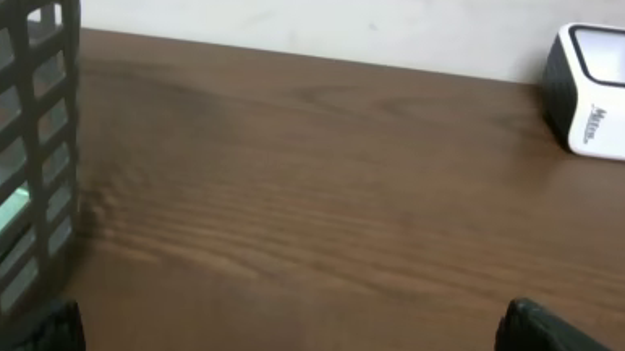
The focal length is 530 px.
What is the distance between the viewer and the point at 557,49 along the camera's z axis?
0.523 m

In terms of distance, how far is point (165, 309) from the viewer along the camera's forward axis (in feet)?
0.981

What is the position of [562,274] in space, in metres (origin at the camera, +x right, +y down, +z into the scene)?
(0.167, 0.066, 0.363)

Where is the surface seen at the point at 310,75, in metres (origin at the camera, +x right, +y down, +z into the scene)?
(-0.003, -0.109, 0.565)

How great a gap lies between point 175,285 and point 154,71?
290 mm

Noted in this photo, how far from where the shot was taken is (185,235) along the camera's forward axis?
1.143ft

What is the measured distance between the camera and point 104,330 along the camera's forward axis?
282 mm

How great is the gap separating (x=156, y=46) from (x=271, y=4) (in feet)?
0.458

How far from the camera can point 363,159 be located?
1.459 feet

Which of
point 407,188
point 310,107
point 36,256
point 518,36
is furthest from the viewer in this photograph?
point 518,36

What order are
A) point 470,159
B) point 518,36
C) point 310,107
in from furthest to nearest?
point 518,36 → point 310,107 → point 470,159

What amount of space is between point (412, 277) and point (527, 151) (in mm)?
215

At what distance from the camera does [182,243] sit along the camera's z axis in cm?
34.1

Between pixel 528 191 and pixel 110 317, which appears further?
pixel 528 191

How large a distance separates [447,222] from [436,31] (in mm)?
279

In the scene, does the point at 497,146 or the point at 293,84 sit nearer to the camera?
the point at 497,146

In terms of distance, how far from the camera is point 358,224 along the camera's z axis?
379 mm

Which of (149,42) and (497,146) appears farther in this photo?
(149,42)

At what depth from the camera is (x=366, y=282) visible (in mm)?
336

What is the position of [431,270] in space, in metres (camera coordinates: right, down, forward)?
(0.077, 0.062, 0.350)

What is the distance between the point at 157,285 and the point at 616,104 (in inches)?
15.87

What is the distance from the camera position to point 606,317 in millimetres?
336

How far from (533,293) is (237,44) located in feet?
1.387
